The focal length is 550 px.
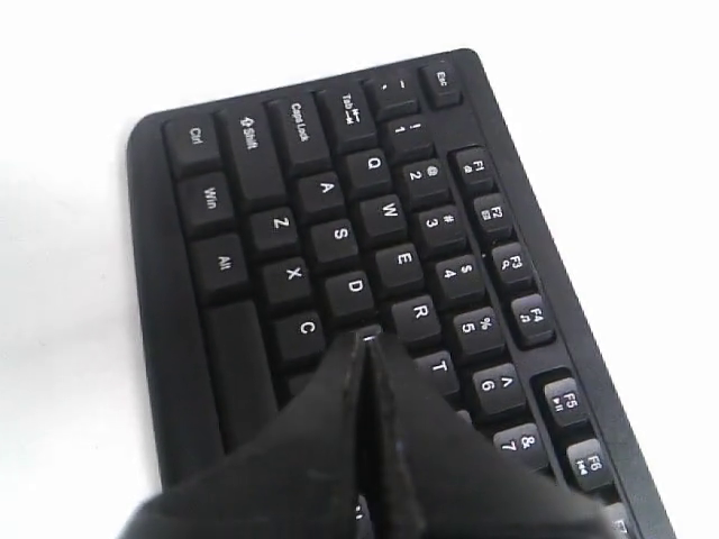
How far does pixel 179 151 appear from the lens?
0.652 ft

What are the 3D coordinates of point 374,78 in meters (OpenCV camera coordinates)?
(0.006, -0.065, 0.213)

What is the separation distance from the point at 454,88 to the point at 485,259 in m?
0.069

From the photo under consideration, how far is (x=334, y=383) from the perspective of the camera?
9.1 cm

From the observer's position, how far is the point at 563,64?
0.808 feet

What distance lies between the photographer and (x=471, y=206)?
0.648 feet

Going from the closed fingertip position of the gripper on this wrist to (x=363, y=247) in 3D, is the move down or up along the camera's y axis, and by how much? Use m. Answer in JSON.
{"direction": "up", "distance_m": 0.034}

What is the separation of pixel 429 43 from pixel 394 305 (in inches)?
4.95

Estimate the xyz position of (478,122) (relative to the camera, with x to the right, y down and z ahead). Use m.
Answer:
(0.046, -0.048, 0.212)

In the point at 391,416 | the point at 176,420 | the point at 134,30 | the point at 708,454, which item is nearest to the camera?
the point at 391,416

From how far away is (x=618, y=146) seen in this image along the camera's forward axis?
23.5 cm

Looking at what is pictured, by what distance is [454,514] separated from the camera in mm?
53

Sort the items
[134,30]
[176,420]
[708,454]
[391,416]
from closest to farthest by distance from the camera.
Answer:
[391,416] < [176,420] < [708,454] < [134,30]

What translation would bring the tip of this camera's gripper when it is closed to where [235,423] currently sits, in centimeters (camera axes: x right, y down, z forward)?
(-4.0, 2.1, 5.1)

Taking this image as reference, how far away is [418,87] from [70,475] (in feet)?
0.595

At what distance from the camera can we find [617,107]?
24.2 centimetres

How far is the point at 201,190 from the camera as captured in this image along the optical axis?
0.637ft

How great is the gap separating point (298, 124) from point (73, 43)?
0.342ft

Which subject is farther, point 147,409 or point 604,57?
point 604,57

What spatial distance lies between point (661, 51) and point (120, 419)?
0.883ft

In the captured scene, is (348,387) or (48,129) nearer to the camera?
(348,387)

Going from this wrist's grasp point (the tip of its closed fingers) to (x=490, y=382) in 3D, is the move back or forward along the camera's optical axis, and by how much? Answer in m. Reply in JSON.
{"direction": "forward", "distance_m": 0.058}

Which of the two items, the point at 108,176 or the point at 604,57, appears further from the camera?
the point at 604,57

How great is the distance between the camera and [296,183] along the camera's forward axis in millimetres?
196

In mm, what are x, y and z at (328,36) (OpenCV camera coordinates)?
(-13, -91, 240)

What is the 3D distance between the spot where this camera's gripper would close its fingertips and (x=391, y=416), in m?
0.040
